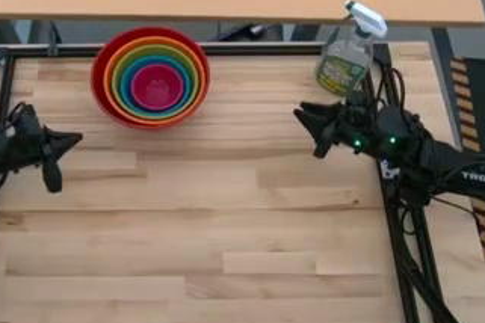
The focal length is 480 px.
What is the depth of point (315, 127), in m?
0.94
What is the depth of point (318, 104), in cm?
97.5
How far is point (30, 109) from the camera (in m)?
0.96
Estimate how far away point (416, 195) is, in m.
0.92
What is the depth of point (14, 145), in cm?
90.4
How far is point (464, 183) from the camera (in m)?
0.87
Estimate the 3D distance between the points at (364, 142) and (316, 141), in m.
0.10
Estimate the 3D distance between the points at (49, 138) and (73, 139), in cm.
4.7
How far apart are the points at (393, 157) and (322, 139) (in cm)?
14.0
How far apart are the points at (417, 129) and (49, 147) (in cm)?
66.5
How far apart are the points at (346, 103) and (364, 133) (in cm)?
6.7
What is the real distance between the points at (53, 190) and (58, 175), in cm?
4.4
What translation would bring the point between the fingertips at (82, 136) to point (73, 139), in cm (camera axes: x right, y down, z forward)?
-1.4, 0.5, -2.0
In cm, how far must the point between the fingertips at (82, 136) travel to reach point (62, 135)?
4.1
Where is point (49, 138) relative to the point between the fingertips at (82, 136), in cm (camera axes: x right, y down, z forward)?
-5.8, 0.2, -3.5
